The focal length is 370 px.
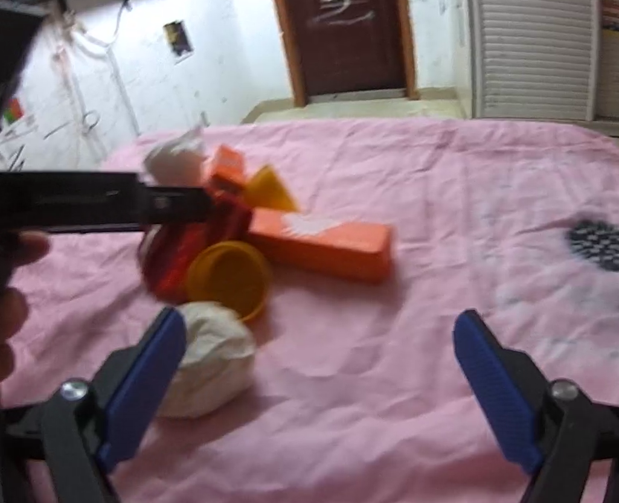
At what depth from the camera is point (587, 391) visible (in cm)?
11.8

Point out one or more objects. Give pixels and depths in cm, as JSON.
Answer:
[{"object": "orange box", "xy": [330, 243], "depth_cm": 19.3}, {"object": "paper ball", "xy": [209, 360], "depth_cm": 14.4}]

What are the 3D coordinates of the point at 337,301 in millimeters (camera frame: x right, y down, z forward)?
(14, 26, 193)

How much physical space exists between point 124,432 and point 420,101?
260.7 centimetres

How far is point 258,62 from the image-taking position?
2432mm

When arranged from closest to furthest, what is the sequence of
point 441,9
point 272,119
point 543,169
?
point 543,169 < point 441,9 < point 272,119

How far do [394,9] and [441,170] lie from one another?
242.6 cm

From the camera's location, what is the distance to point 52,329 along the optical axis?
206 millimetres

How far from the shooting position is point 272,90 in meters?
2.574

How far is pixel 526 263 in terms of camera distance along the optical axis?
18.2 centimetres

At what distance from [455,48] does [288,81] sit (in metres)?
1.226

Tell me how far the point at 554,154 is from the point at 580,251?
11.6 cm

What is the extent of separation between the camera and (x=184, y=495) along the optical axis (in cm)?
11.9

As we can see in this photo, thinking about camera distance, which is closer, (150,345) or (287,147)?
(150,345)

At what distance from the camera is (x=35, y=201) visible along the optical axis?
102mm

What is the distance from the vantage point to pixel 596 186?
21.2 cm

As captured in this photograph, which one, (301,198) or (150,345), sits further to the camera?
(301,198)

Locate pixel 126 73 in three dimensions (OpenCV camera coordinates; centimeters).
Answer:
(-77.6, -72.4, 129.3)
